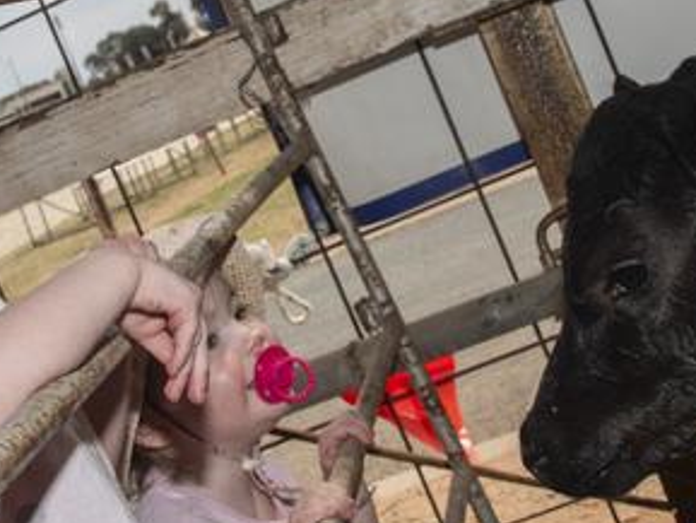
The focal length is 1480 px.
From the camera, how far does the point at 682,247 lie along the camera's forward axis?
2301 millimetres

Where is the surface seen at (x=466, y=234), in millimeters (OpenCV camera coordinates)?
(823, -184, 10452)

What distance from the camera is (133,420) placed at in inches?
67.7

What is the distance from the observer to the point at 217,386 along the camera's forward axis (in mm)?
1960

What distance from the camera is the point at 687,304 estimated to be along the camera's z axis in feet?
7.59

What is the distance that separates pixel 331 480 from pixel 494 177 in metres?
1.66

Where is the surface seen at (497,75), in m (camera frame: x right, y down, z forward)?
(0.31, -0.38, 3.08)

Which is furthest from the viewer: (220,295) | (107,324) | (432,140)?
(432,140)

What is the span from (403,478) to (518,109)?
2.90m

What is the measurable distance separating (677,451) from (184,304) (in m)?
1.31

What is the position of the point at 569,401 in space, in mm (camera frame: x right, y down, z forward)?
(354, 224, 2392)

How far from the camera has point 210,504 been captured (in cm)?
197

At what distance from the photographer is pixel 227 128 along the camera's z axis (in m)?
14.0

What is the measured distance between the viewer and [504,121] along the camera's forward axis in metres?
3.29

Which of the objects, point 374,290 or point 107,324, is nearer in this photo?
point 107,324

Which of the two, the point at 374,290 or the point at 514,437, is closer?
the point at 374,290

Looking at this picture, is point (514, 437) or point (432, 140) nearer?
point (432, 140)

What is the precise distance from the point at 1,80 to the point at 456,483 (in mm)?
1859

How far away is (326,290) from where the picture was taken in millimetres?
10334

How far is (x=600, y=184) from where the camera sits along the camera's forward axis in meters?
2.30

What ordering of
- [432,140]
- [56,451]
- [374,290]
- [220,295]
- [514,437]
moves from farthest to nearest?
[514,437] → [432,140] → [374,290] → [220,295] → [56,451]

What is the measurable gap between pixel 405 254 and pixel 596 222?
780cm

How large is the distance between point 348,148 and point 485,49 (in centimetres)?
39
